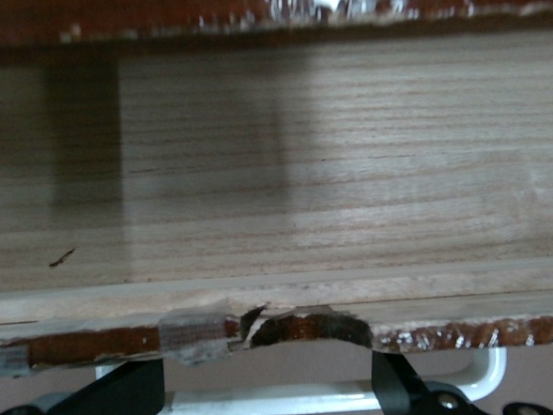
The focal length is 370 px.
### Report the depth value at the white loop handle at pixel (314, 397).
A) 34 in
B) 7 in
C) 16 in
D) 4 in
B

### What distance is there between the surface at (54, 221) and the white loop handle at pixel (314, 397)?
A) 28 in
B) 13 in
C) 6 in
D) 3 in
C

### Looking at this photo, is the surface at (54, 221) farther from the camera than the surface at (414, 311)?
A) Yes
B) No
A

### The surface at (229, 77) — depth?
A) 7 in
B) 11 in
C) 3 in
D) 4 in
A

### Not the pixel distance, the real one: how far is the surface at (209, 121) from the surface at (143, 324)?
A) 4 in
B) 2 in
A

